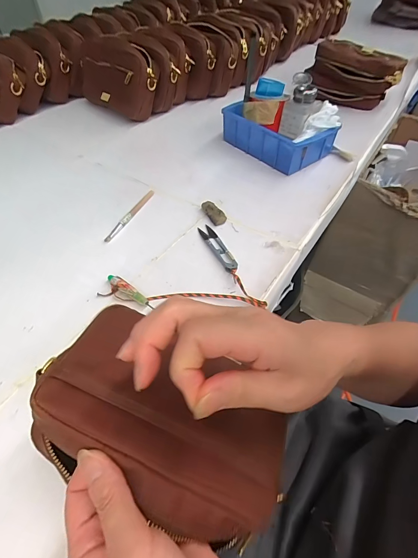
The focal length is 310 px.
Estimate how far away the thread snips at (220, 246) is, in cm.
44.2
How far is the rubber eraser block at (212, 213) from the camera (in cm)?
48.9
